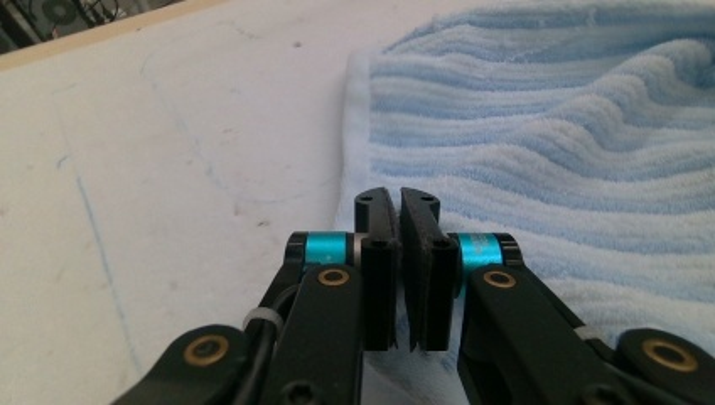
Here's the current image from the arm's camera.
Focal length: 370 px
The picture puts the towel near (547, 127) at a depth of 15.7 cm.
The distance between the lens and the spot at pixel (471, 159) is 16.1 cm.
The camera sees the spot at pixel (346, 189) at a depth of 16.0 cm.
When the spot at pixel (333, 289) and the spot at pixel (59, 46) are compared by distance to the camera, the closer is the spot at pixel (333, 289).
Measured from the camera, the spot at pixel (471, 326) is 7.1 cm away.
